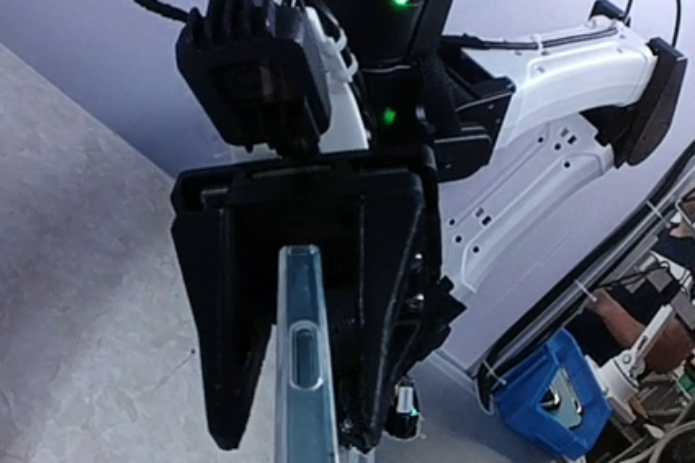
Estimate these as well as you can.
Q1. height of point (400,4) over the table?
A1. Relative to the table, the height of point (400,4) is 0.294m.

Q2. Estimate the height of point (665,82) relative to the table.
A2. Relative to the table, the height of point (665,82) is 0.405m.

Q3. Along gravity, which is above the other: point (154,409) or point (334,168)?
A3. Of point (154,409) and point (334,168), point (334,168) is higher.

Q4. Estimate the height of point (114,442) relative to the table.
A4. Relative to the table, the height of point (114,442) is 0.000m.

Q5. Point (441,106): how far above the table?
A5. Measured up from the table, point (441,106) is at 0.270m.

